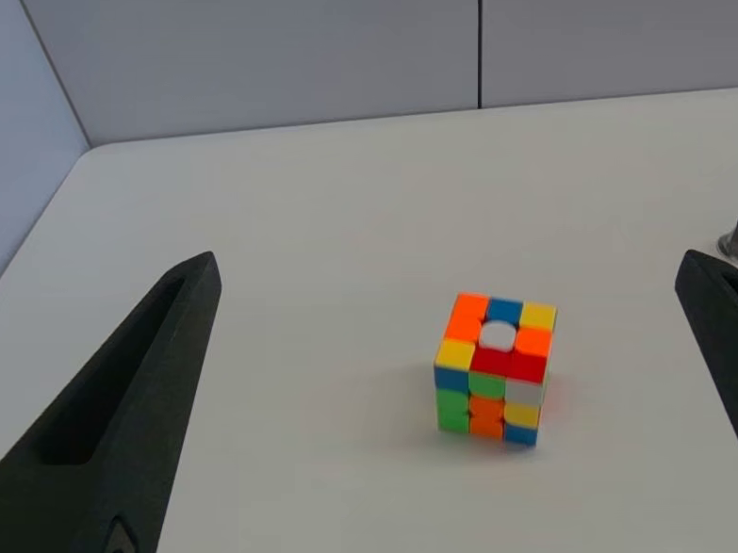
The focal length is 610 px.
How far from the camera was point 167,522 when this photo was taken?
32.4 centimetres

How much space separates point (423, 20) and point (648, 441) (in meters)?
0.42

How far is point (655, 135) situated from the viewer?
550mm

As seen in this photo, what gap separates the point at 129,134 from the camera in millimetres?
646

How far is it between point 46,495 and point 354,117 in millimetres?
594

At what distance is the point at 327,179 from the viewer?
556 mm

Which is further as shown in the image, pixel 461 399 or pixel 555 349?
pixel 555 349

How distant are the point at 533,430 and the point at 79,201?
461 mm

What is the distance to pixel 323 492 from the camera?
32.4 cm

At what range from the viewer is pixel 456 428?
338 millimetres

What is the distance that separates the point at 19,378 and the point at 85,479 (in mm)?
401

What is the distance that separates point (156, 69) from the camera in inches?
23.70

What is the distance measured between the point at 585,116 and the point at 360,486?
43.8 cm

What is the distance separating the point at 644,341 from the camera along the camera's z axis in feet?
1.22

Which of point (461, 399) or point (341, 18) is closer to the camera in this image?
point (461, 399)

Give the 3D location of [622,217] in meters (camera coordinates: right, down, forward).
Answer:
(0.200, -0.047, 0.468)

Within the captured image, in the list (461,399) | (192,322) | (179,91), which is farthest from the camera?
(179,91)

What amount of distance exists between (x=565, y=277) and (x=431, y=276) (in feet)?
0.31

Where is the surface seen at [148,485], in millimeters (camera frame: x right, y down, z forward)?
(-30, 29, 84)

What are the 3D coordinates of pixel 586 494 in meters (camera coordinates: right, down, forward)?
(0.113, 0.113, 0.303)

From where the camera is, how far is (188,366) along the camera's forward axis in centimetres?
10.3

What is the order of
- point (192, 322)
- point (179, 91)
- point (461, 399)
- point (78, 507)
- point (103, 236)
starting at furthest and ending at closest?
point (179, 91) > point (103, 236) > point (461, 399) > point (192, 322) > point (78, 507)
